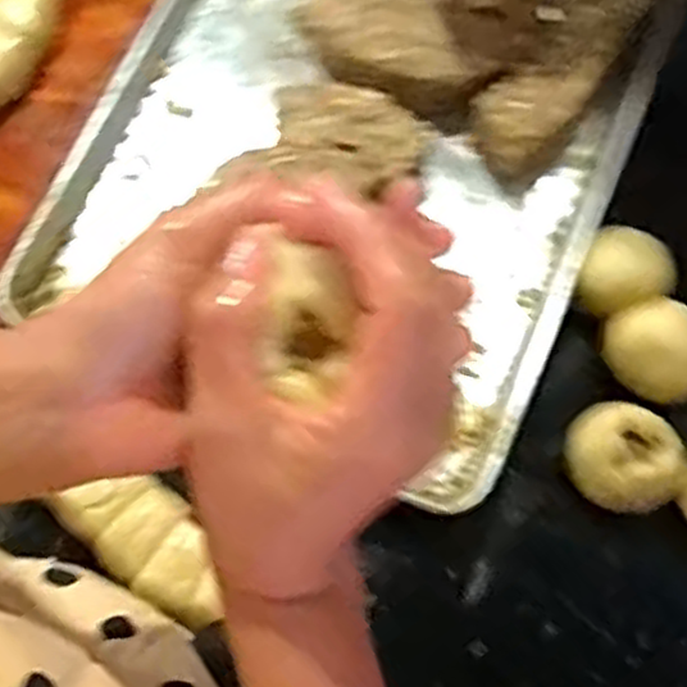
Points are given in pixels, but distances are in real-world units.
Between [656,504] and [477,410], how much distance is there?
0.144 metres

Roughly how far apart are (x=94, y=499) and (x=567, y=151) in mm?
494

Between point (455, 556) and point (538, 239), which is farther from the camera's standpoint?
point (538, 239)

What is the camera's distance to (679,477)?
26.96 inches

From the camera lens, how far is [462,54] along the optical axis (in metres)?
0.798

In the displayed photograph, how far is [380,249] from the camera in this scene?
252 mm

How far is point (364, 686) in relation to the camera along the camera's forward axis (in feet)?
1.047

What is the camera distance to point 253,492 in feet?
0.884

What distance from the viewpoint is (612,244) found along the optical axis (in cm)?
73.3

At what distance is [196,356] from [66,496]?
41.1 cm

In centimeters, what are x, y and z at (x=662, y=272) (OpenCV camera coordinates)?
(23.4, -5.1, 72.6)

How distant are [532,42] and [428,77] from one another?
0.092m

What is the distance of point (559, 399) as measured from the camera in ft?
2.550

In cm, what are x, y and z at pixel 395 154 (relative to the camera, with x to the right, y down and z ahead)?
(3.8, -15.3, 75.7)

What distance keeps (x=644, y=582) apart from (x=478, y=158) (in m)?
0.371

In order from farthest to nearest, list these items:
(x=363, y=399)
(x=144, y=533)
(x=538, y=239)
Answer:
(x=538, y=239) → (x=144, y=533) → (x=363, y=399)

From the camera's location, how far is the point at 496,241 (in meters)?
0.777

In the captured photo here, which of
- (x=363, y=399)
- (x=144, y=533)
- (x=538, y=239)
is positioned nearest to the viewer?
(x=363, y=399)

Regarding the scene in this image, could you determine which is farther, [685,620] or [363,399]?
[685,620]

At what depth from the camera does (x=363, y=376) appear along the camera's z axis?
0.254 meters

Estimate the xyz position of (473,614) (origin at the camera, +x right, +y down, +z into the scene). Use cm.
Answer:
(9.2, 20.2, 67.7)
